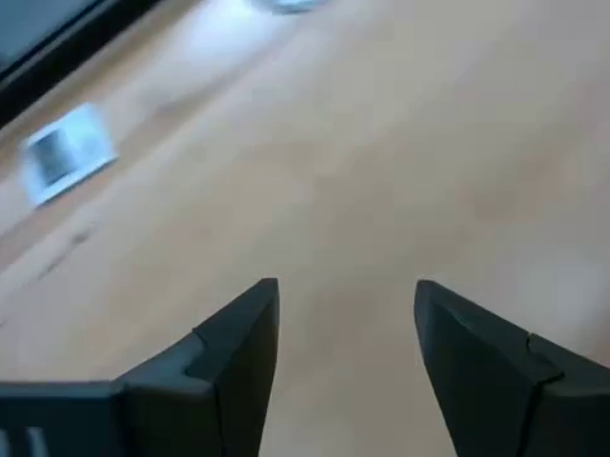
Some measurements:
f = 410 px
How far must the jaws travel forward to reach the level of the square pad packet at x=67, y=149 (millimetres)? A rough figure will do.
170
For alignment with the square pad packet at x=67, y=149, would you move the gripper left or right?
left
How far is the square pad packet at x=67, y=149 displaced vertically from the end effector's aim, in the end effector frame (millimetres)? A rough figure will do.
up by 16
